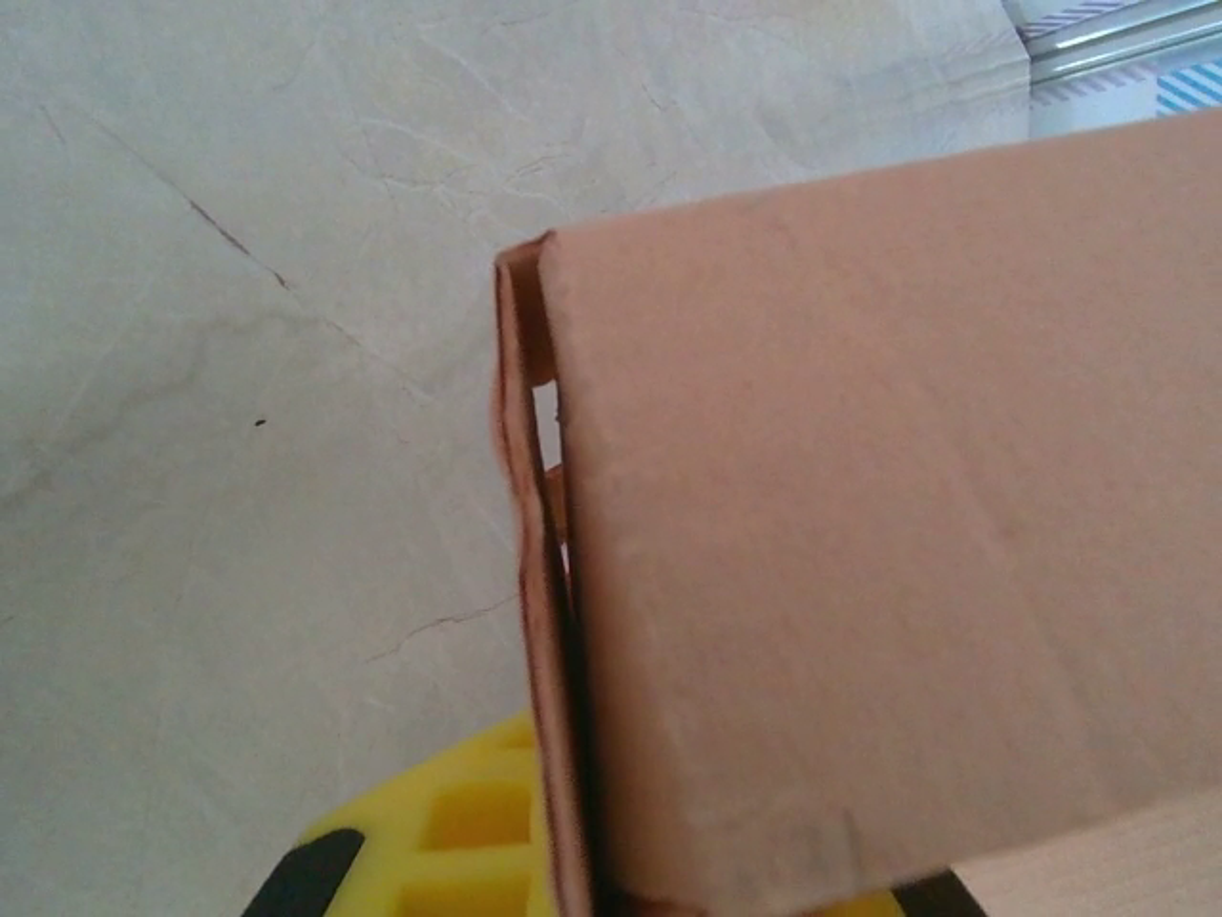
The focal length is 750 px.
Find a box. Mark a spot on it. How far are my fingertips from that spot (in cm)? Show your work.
Where the fingertips would meet: at (606, 744), depth ≈ 9.3 cm
Box: at (884, 625), depth ≈ 5.1 cm
Forward = object depth − fingertip depth = 5.1 − 9.3 = -4.2 cm
Right of the fingertips ≈ 1.9 cm
Down from the fingertips ≈ -2.4 cm
Distance = √(forward² + right² + down²) = √((-4.2)² + 1.9² + (-2.4)²) = 5.2 cm
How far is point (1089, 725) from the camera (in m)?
0.049
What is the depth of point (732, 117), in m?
0.222
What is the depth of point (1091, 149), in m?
0.068
